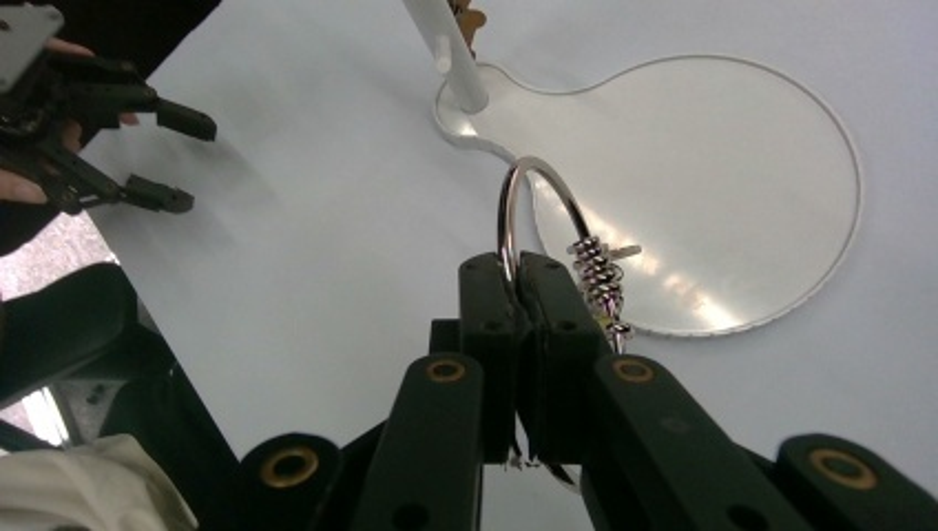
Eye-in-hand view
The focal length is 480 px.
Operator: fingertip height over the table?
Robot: The drop is 18.0 cm.
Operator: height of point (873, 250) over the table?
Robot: Its height is 0.0 cm.
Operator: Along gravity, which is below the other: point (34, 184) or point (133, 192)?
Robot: It's point (133, 192).
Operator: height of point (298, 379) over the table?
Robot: Its height is 0.0 cm.
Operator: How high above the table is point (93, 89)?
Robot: It's 9.5 cm up.
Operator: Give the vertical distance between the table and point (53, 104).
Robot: Its height is 11.0 cm.
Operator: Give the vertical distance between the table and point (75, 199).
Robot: Its height is 9.6 cm.
